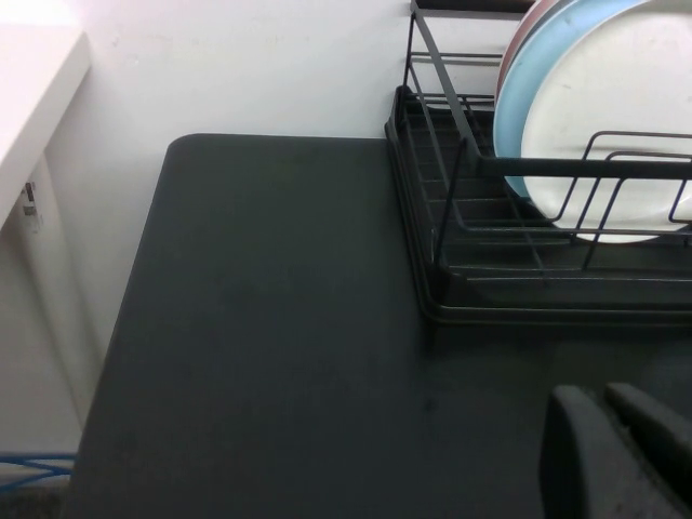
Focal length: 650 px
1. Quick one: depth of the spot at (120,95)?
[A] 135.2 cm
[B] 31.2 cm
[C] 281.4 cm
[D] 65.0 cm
D
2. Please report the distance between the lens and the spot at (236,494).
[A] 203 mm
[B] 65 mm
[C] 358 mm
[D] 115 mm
C
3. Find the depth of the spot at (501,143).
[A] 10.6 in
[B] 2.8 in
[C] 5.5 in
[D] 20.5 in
D
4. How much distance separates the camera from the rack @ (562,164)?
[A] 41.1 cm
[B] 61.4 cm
A
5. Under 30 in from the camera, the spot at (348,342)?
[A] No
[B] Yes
B
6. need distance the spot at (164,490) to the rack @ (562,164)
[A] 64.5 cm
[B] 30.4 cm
B
